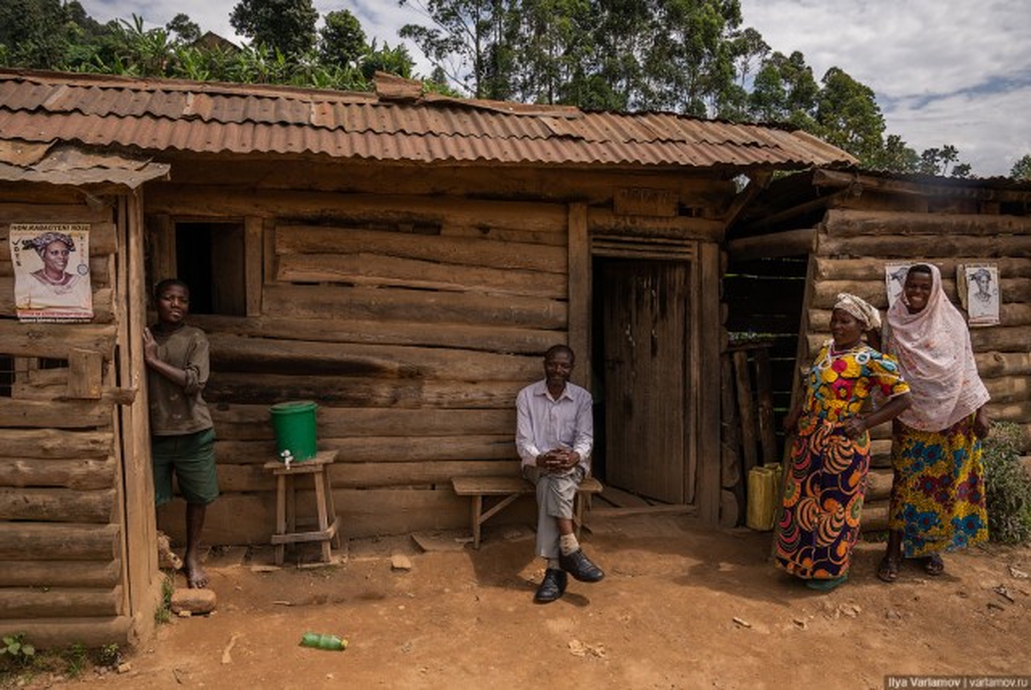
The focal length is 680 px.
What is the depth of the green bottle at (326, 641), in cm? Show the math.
Opposite edges: (300, 639), (347, 644)
True size ≈ 26.4 cm
Size in pixels = sqrt((347 - 300)^2 + (644 - 639)^2) = 47 px
Distance from the camera = focal length * true size / size in pixels = 680 * 26.4 / 47 = 382.0 cm
